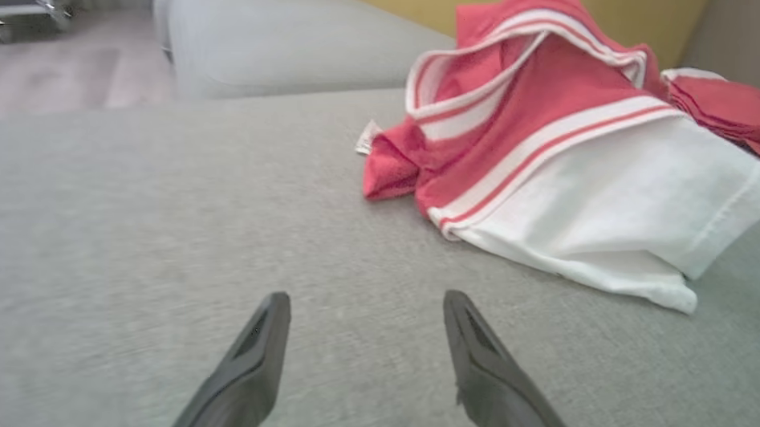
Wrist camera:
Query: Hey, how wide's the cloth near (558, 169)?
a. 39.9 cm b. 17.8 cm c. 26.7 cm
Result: b
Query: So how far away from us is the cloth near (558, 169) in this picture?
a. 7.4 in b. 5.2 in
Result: a
